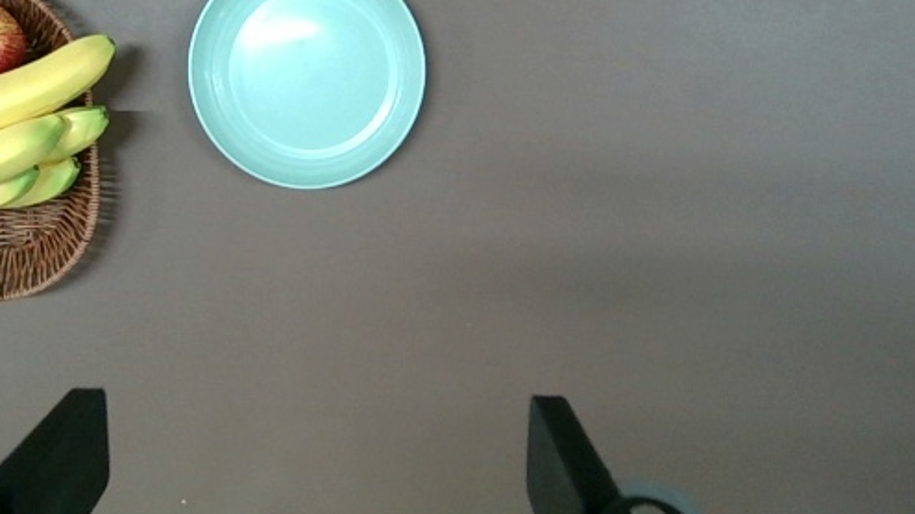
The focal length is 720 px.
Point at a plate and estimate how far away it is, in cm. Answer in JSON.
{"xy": [307, 50], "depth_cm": 61.3}
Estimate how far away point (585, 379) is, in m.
0.655
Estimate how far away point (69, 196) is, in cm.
62.9
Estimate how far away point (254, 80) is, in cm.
61.7
